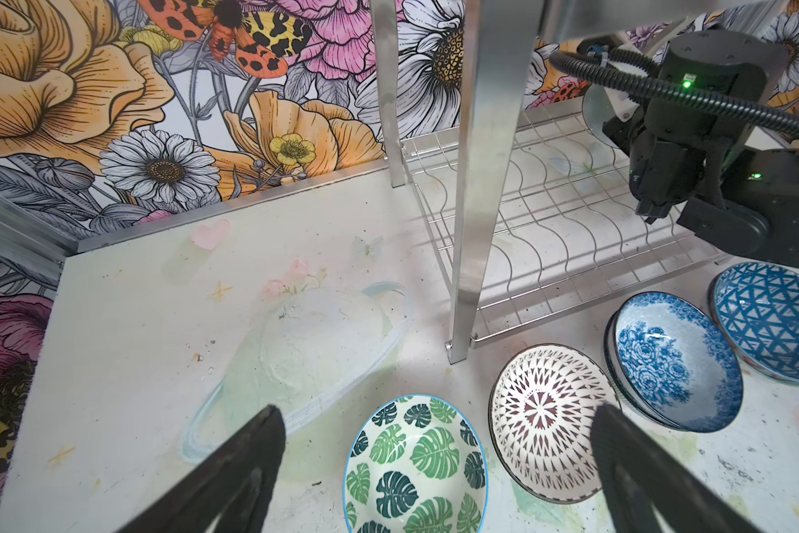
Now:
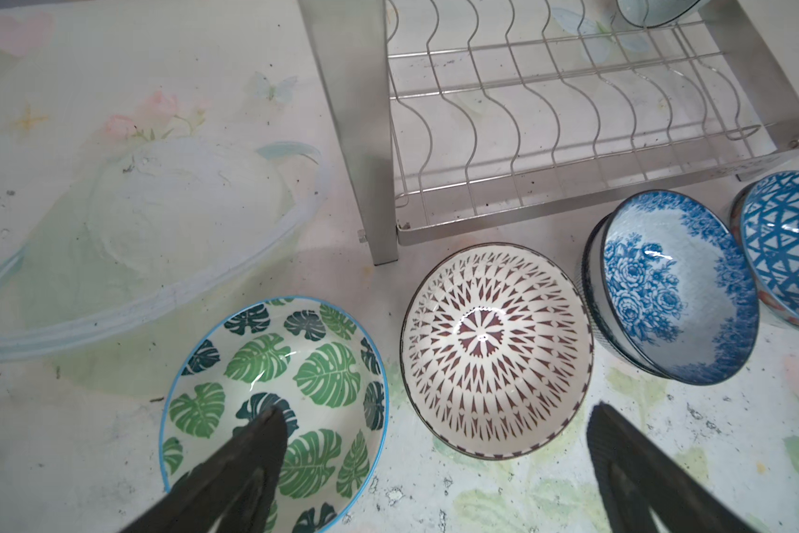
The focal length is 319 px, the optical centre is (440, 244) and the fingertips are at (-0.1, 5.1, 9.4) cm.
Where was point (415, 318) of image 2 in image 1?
[496, 402]
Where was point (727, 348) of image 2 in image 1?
[724, 403]
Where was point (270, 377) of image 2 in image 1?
[394, 459]
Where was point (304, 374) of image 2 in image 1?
[417, 454]
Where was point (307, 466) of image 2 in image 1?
[429, 526]
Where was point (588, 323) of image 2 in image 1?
[615, 393]
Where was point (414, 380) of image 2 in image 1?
[501, 446]
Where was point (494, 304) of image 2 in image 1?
[547, 387]
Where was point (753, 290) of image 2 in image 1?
[733, 356]
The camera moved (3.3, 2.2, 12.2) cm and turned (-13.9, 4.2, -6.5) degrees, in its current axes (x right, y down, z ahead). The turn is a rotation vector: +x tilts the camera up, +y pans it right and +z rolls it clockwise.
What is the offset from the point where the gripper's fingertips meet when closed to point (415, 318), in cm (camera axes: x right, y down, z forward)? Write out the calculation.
In image 1: (496, 402)
Lens distortion: small, but non-square pixels can throw off triangulation
Depth by eye ≈ 19.2 cm
Right of the camera ≈ -1.5 cm
Down from the camera ≈ 4.1 cm
From the fingertips = (right, down, depth) - fingertips = (-1.5, 4.1, 19.2) - (-0.1, 5.1, 9.4) = (-1.4, -1.0, 9.8) cm
Between the fingers? no
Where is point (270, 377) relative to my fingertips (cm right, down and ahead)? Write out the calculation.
In image 1: (394, 459)
Lens distortion: small
With the camera's turn undone = (394, 459) rotated by (13.9, -4.2, 6.5) degrees = (359, 356)
Shift in x = 359 - 270 = 89 px
Pixels from centre = 359 - 440 = -81 px
Depth = (focal length · move right - pixels from centre · move ahead) / shift = (319 · 3.3 - (-81) · 12.2) / 89 = (1052.7 - (-988.2)) / 89 = 2040.9 / 89 = 22.9 cm
Right of the camera ≈ -12.2 cm
Down from the camera ≈ 8.9 cm
From the fingertips = (right, down, depth) - fingertips = (-12.2, 8.9, 22.9) - (-0.1, 5.1, 9.4) = (-12.1, 3.8, 13.5) cm
Between the fingers? no
